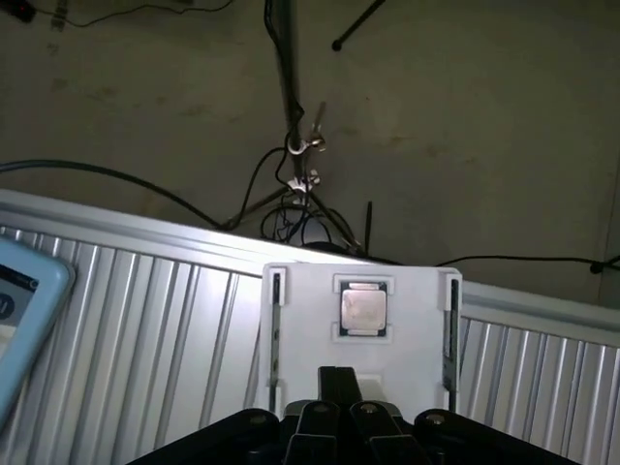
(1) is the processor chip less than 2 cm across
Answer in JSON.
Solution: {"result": false}
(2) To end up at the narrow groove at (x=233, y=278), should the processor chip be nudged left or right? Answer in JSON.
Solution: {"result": "left"}
